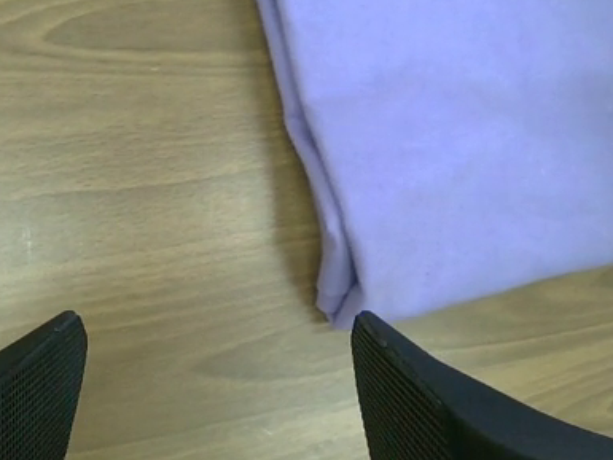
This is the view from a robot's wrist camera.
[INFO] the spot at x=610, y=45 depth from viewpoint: 0.329 m
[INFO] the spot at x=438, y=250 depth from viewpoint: 0.280 m
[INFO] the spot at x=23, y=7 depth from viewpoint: 0.244 m
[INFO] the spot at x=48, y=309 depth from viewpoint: 0.238 m
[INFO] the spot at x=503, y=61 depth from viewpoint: 0.304 m
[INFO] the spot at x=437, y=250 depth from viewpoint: 0.280 m
